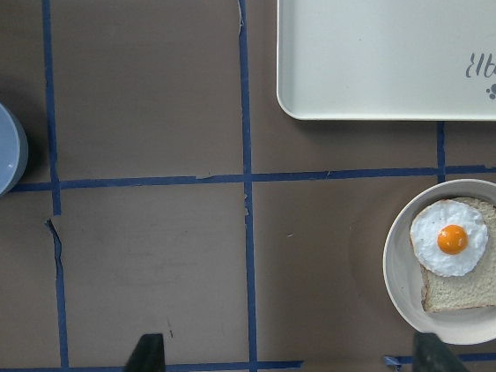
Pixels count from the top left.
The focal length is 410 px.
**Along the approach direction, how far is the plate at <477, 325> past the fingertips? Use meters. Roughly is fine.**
Looks like 0.33 m.

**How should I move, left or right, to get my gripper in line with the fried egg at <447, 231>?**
Confirmed: right.

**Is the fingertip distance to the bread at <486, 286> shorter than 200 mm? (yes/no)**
no

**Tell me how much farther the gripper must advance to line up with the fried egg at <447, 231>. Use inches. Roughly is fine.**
13 in.

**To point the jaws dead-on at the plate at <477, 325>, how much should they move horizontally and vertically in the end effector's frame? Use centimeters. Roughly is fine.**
It's 26 cm right and 14 cm down.

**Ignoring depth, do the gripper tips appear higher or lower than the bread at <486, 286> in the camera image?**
In the camera image, the gripper tips appear lower than the bread at <486, 286>.

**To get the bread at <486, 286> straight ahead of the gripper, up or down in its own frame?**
Move down.

